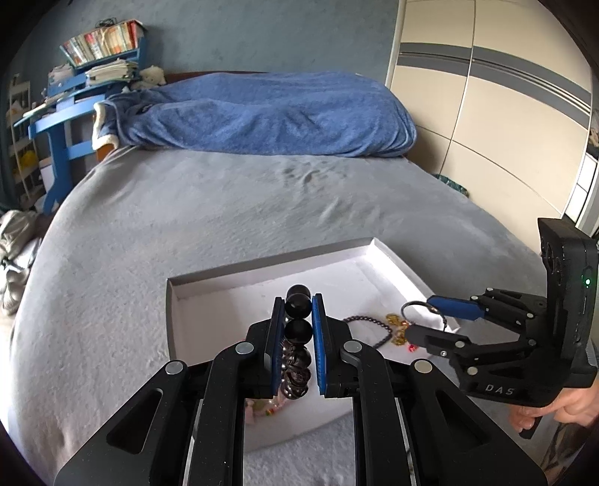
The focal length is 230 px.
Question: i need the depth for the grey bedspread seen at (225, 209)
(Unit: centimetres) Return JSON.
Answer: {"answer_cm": 41.5}

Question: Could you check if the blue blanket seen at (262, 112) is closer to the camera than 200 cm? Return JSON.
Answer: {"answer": true}

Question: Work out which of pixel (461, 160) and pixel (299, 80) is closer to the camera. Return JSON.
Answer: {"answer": "pixel (299, 80)"}

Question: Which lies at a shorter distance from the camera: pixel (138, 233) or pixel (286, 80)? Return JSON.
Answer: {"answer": "pixel (138, 233)"}

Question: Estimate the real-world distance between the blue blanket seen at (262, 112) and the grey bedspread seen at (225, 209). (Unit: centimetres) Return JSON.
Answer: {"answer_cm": 55.9}

